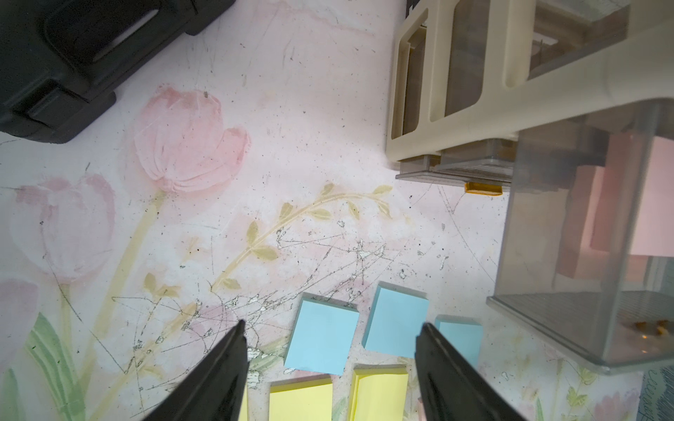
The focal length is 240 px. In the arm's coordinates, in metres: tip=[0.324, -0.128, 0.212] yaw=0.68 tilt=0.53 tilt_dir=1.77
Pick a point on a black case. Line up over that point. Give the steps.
Black case: at (59, 76)
Spot straight below the gripper: (290, 249)
Error right in the picture ≈ -0.177 m
Error up in the picture ≈ 0.143 m
Picture right, in the arm's axes = (cos(yaw), sin(yaw)) = (cos(0.68), sin(0.68)) = (0.778, 0.629)
Picture up, in the arm's axes = (-sin(yaw), cos(yaw)) = (-0.629, 0.778)
Move = error right · picture right + error up · picture up = -0.177 · (0.778, 0.629) + 0.143 · (-0.629, 0.778) = (-0.228, 0.000) m
New position = tip + move = (0.324, -0.128) + (-0.228, 0.000) = (0.096, -0.128) m
Distance to move = √((-0.228)² + 0.000²) = 0.228 m
Lined up already (within 0.02 m)? 0.228 ≥ 0.02, so no
